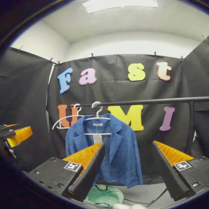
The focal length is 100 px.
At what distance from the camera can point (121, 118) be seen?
0.86 metres

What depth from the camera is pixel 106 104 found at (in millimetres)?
423

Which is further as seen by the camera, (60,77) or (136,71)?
(60,77)

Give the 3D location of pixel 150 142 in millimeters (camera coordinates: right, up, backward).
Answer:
(436, -432, -777)

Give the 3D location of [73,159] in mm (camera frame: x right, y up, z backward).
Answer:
(-42, -74, -90)

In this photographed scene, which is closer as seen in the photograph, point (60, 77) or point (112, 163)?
point (112, 163)

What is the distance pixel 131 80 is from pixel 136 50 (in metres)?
0.60

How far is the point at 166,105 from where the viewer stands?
0.79 meters

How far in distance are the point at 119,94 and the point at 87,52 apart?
1.06m

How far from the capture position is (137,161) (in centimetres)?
40.6

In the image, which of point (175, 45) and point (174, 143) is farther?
point (175, 45)

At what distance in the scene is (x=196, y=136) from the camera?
573 millimetres

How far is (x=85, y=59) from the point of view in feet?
3.64

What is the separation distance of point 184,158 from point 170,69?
1.17 m

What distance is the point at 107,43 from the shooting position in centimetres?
123.2

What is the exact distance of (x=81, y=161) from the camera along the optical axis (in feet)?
0.29

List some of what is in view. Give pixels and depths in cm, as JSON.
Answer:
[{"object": "blue jacket", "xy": [112, 150], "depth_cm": 42.2}]

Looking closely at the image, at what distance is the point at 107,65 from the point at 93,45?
73.4 centimetres
